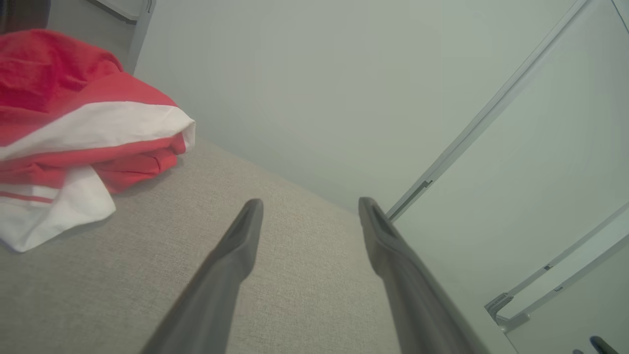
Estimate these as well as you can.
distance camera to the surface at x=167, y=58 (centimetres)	64
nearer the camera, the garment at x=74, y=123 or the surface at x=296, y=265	garment at x=74, y=123
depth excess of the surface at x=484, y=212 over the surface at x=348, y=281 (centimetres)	66
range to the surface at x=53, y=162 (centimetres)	17
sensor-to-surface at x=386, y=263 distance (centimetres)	7
